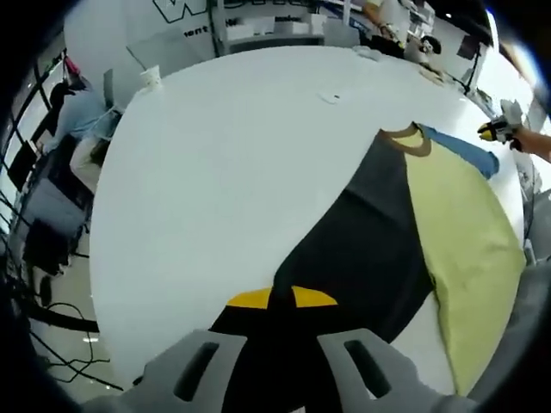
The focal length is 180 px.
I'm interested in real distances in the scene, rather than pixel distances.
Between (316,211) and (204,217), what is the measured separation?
0.111m

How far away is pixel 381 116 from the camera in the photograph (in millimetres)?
269

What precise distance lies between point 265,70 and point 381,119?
324 mm

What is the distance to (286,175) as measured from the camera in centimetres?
19.7

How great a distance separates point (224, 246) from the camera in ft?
0.518

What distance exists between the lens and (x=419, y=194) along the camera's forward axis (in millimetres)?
178

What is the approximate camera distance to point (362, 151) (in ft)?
0.711

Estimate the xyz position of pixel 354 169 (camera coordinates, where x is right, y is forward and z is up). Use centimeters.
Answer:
(8.9, 20.1, 4.4)

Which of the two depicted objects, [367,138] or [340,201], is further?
[367,138]

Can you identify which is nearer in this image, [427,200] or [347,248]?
[347,248]

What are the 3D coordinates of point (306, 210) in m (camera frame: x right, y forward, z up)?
(0.027, 0.175, -0.004)

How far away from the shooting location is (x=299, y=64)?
1.393 feet

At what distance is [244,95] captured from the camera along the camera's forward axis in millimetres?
302

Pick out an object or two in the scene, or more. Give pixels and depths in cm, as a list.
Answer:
- white table (232, 171): 20.2 cm
- brown collar (409, 140): 23.2 cm
- paper cup (151, 77): 36.7 cm
- small white scrap (330, 95): 30.0 cm

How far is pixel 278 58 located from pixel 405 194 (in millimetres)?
591

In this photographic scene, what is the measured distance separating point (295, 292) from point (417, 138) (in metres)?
0.322

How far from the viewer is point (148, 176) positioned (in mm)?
205

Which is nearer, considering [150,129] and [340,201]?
[340,201]
